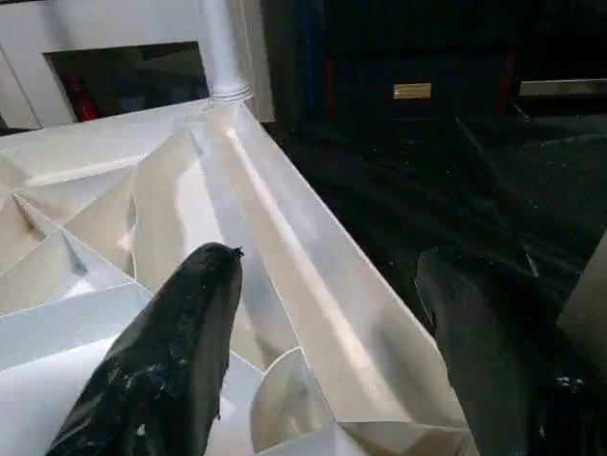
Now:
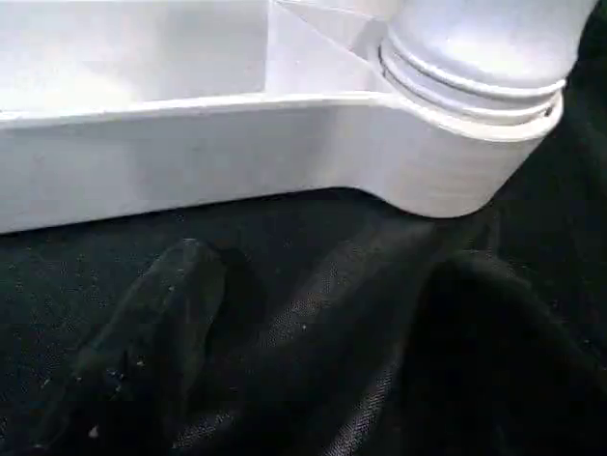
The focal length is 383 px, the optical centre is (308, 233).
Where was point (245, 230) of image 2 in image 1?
out of view
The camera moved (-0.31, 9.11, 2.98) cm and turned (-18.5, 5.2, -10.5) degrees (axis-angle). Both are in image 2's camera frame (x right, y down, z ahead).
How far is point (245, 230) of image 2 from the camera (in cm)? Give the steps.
In image 1: out of view, so can't triangulate
Depth ≈ 13.8 cm
